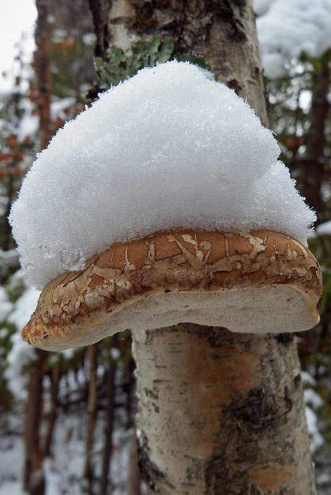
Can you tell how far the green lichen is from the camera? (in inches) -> 11.0
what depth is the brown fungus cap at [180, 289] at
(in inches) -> 7.2
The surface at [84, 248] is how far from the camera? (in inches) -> 8.3
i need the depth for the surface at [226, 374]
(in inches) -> 10.8
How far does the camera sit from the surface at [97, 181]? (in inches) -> 8.0
